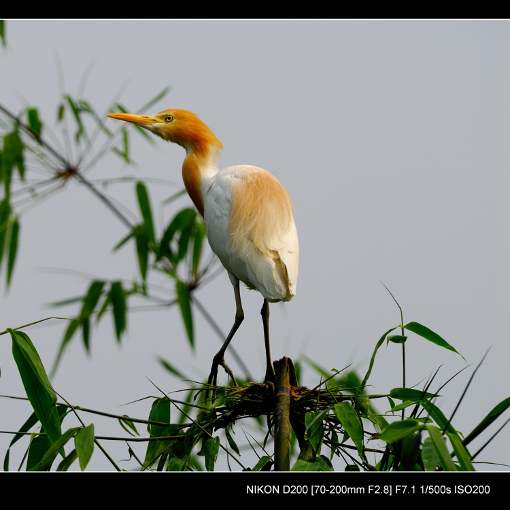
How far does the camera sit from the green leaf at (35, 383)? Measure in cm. 89.4
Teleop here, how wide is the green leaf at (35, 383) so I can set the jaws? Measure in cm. 2.8
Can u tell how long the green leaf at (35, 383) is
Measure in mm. 140
